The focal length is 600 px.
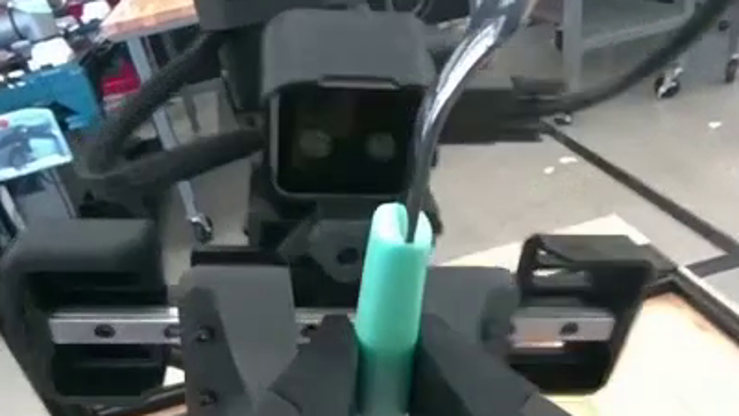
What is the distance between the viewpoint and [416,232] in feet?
0.295

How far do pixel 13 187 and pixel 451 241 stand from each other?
5.908 ft

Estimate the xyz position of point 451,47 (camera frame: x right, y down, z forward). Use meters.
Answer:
(0.023, -0.046, 0.178)

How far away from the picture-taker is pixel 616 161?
2720 mm

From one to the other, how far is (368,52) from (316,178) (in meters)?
0.041

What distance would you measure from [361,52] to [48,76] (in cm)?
231.4

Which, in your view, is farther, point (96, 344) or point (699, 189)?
point (699, 189)

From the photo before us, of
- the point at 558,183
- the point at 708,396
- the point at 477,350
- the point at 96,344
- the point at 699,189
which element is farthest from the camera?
the point at 558,183

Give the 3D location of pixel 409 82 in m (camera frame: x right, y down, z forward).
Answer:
(0.010, -0.034, 0.165)

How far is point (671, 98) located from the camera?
10.438 feet

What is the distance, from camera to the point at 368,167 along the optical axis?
7.23 inches

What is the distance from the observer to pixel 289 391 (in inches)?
2.79

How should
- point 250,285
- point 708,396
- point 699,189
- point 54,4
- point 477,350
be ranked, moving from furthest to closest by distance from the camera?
point 699,189
point 54,4
point 708,396
point 250,285
point 477,350

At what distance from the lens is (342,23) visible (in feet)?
0.576

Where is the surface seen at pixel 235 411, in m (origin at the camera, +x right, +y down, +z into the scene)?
(-0.039, 0.059, 0.170)

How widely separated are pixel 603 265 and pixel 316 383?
0.442 feet

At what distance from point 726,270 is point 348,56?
2.171 metres

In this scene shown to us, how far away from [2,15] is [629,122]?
275.7 centimetres

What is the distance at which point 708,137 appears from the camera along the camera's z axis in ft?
9.127

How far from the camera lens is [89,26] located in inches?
100.33

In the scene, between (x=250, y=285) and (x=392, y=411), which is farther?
(x=250, y=285)

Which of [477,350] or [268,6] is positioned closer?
[477,350]

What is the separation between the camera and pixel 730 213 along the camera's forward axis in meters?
2.261
